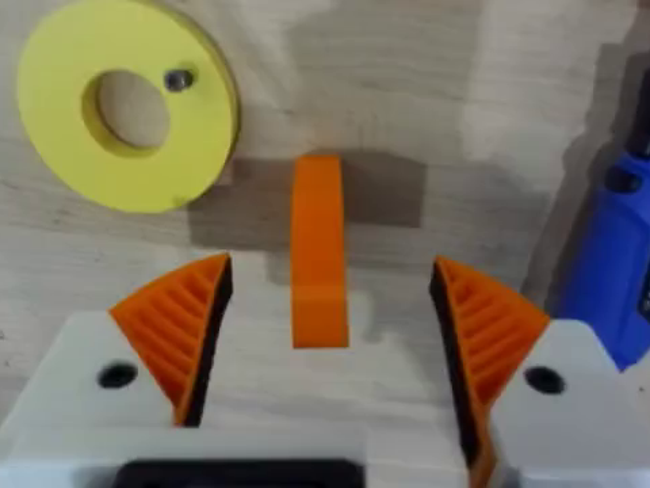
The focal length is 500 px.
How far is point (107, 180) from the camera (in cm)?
22.1
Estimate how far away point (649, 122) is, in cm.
19.5
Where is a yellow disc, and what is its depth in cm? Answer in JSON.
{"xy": [102, 35], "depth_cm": 19.3}
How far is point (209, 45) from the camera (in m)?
0.200
